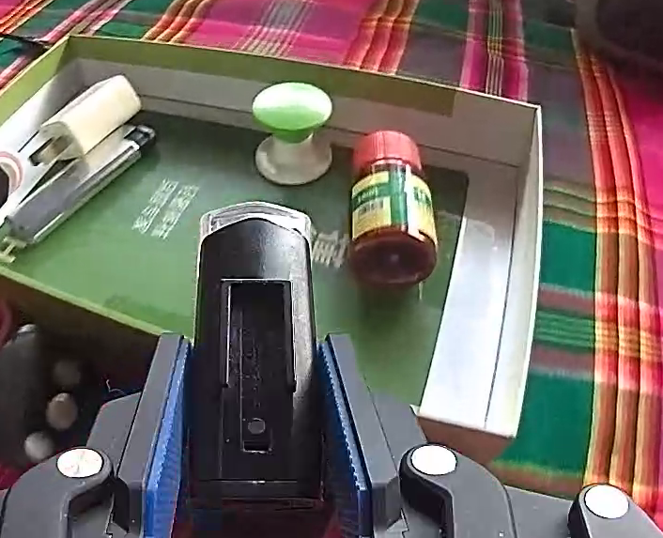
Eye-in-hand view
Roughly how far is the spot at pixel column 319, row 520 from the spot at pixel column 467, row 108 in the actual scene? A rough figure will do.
7 inches
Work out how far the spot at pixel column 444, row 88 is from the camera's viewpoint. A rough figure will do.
9 inches
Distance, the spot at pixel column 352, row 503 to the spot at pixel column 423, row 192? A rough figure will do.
6 inches
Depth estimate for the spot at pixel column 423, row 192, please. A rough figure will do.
8 inches
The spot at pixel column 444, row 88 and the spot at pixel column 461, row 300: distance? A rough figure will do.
4 inches
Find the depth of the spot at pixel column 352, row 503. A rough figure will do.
3 inches
